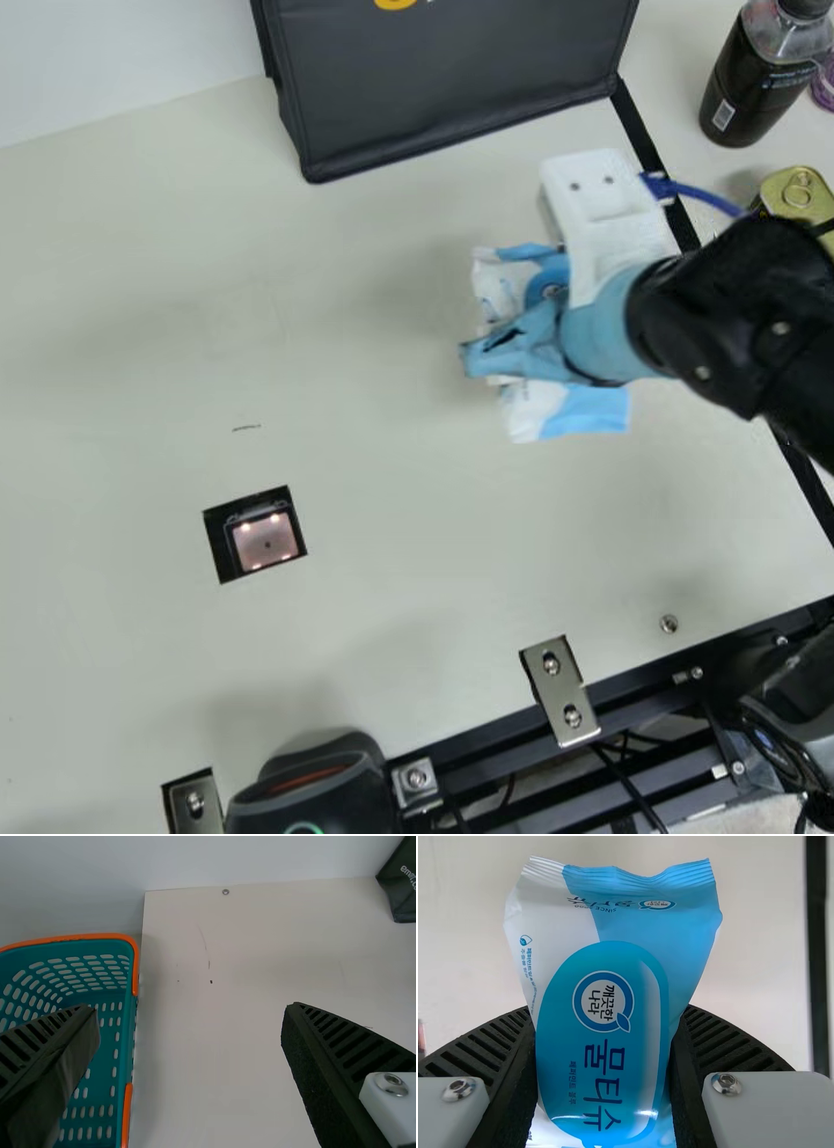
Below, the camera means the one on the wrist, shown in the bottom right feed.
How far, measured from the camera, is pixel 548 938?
0.086 meters

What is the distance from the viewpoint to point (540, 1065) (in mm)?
86

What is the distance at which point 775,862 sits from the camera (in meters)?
0.228

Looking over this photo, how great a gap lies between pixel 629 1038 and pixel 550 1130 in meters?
0.047

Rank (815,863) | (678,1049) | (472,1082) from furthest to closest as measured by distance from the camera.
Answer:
(815,863), (678,1049), (472,1082)

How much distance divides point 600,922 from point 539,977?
2.8 centimetres

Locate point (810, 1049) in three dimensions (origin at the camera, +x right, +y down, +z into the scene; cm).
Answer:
(17.4, 5.5, 23.8)

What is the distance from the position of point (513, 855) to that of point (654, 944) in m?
0.232

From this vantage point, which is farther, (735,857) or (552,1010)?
(735,857)

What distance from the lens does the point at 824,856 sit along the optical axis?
0.738 feet

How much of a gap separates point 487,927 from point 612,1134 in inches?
9.51

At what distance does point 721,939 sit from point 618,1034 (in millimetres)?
189

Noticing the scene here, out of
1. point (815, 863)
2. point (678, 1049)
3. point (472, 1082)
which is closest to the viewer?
point (472, 1082)

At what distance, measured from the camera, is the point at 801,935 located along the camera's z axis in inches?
9.10

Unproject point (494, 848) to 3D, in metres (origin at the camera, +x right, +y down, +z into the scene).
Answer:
(-0.129, -0.141, 0.247)

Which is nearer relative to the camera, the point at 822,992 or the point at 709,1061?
the point at 709,1061

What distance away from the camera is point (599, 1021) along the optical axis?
8.3 centimetres

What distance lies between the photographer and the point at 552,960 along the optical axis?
0.281 feet

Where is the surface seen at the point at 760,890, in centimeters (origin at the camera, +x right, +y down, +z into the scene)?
(12.2, -9.2, 23.1)

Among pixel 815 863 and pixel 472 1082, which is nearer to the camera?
pixel 472 1082

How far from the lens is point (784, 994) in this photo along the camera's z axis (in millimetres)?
236

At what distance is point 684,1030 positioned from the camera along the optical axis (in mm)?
92

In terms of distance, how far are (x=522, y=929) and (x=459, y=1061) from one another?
4.6 cm
